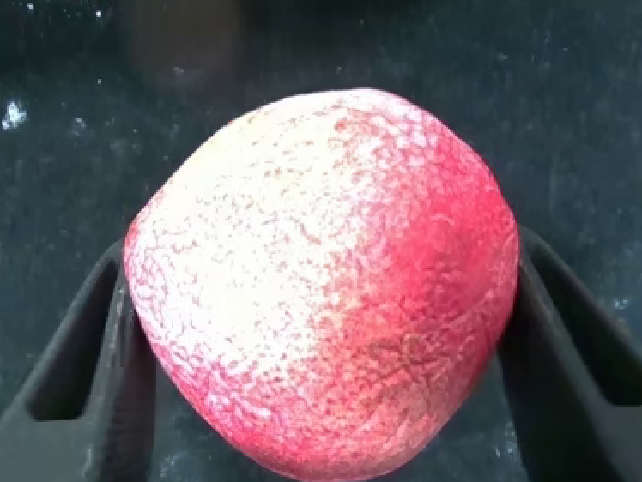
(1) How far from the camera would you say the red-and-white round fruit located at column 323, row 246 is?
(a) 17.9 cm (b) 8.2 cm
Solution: b
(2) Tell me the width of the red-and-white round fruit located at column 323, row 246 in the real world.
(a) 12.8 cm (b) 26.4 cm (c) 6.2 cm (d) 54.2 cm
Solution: c
